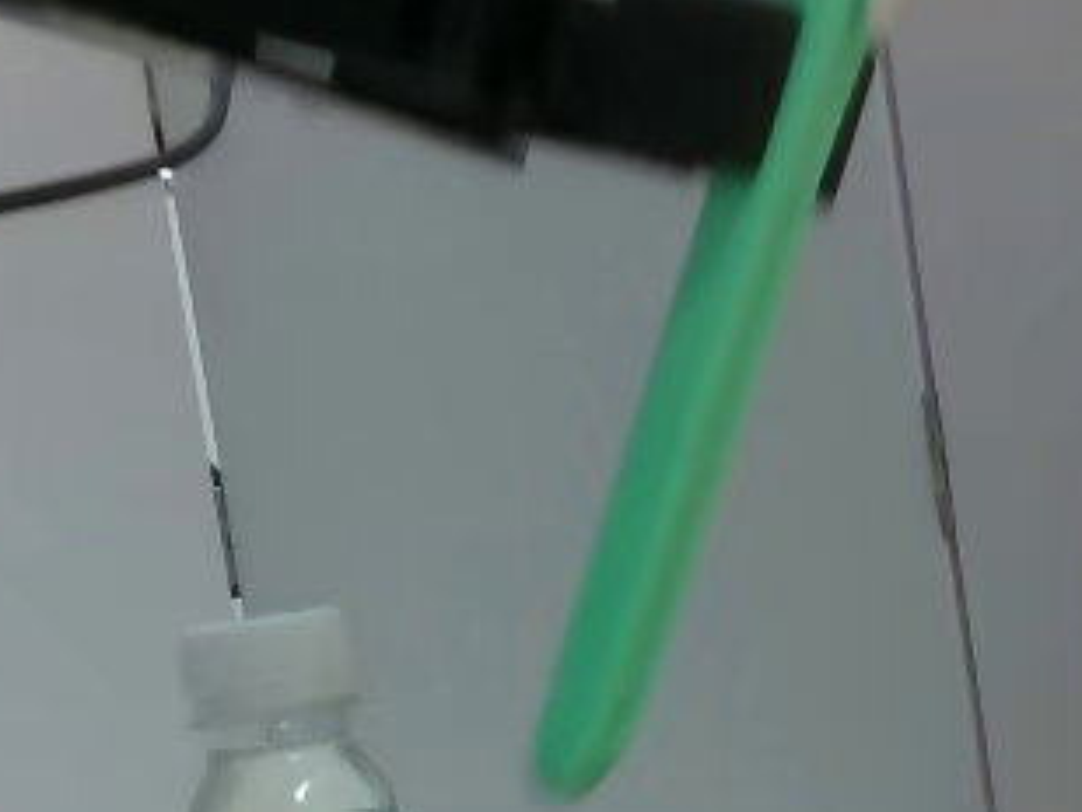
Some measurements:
Q1. Work out how far the bottle cap is from the camera's viewpoint.
A1. Roughly 39.4 cm.

Q2. How long is the bottle cap please?
A2. That's around 3.1 cm.

Q3. Let's figure out how wide the bottle cap is.
A3. Looks like 1.8 cm.

